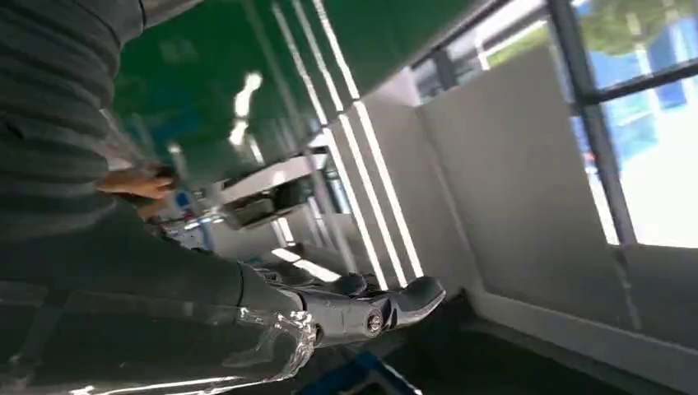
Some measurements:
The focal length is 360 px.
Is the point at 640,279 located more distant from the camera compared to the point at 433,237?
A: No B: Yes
A
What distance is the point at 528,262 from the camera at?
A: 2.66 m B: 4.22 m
A
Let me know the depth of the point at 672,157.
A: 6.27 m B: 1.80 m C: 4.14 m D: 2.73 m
B
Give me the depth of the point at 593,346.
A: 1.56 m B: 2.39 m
B
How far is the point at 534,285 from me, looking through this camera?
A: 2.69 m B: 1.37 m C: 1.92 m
A
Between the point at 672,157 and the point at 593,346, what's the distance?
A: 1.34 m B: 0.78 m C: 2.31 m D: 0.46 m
A
